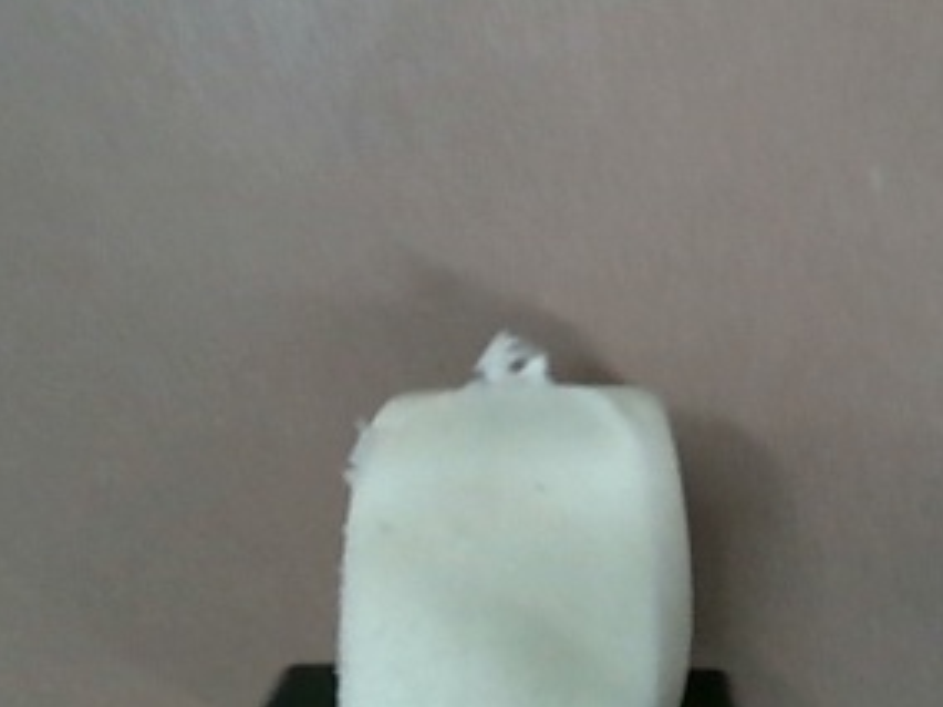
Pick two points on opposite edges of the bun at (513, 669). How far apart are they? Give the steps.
Actual span: about 3.7 cm
Endpoints: (335, 661), (684, 677)
Span in the image = sqrt((684 - 335)^2 + (677 - 661)^2) = 349 px
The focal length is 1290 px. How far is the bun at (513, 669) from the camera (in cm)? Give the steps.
Depth = focal length * actual span / span in the image = 1290 * 3.7 / 349 = 13.7 cm
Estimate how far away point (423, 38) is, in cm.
16.6
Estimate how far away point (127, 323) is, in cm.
17.3
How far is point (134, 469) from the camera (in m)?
0.175
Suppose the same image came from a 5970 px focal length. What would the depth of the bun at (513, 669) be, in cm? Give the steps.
Depth = focal length * actual span / span in the image = 5970 * 3.7 / 349 = 63.3 cm
